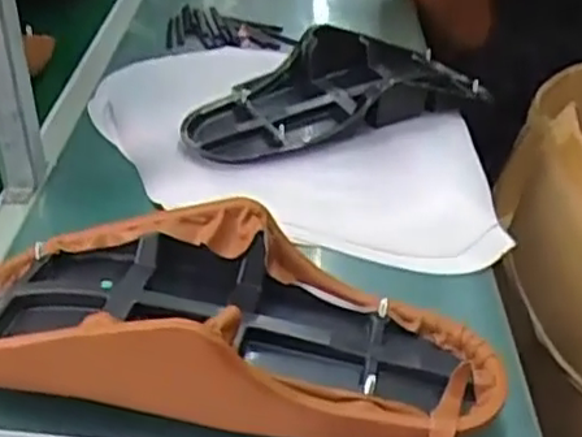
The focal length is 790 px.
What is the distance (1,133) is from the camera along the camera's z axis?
0.870 metres

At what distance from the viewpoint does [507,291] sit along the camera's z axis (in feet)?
3.580

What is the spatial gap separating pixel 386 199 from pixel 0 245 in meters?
0.442

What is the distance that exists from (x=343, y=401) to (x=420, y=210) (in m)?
0.346

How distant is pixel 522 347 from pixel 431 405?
0.489 m

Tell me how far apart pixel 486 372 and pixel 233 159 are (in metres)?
0.423

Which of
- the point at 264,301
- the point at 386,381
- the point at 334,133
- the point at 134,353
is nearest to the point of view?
the point at 134,353

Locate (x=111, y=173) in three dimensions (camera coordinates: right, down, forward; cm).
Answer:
(-21.6, -5.4, 94.0)

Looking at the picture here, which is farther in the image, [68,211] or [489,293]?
[68,211]

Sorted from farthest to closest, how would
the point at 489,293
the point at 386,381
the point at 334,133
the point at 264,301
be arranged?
the point at 334,133, the point at 489,293, the point at 264,301, the point at 386,381

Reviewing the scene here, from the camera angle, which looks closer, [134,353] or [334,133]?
[134,353]

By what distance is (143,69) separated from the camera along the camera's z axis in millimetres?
1189

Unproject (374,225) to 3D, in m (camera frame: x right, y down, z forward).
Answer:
(0.092, 0.008, 0.861)

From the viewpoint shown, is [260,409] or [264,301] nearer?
[260,409]

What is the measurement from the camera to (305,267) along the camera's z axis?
0.696 m

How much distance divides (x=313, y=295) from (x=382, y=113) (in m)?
0.389

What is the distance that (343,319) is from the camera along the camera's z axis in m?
0.688

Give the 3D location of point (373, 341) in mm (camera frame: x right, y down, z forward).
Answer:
(68, 102, 654)

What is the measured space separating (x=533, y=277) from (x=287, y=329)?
482mm

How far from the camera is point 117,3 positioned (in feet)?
4.766

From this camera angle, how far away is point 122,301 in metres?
0.656

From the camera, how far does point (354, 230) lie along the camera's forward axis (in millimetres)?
853

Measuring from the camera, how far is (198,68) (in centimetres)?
121.4
